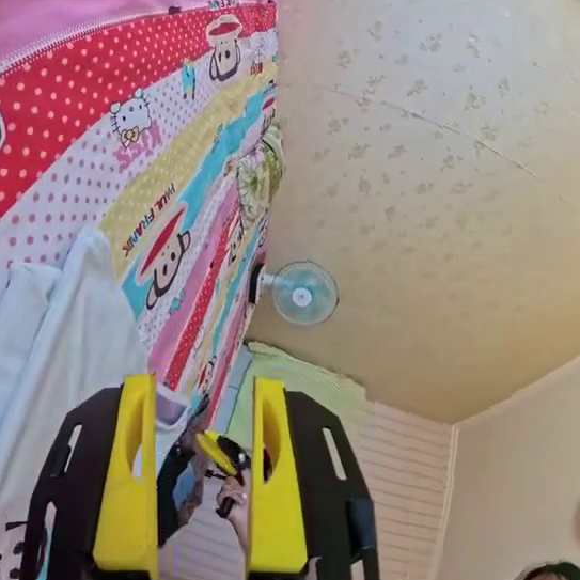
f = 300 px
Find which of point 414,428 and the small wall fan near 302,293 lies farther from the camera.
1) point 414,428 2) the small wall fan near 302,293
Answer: 1) point 414,428
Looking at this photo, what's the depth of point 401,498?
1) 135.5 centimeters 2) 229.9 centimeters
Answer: 2) 229.9 centimeters
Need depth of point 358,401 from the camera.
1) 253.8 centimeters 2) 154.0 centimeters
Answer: 1) 253.8 centimeters
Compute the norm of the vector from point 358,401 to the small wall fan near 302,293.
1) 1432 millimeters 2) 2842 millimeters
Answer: 1) 1432 millimeters
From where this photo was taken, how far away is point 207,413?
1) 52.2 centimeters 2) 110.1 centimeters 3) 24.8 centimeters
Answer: 2) 110.1 centimeters
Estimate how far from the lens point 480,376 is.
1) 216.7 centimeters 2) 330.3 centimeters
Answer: 1) 216.7 centimeters
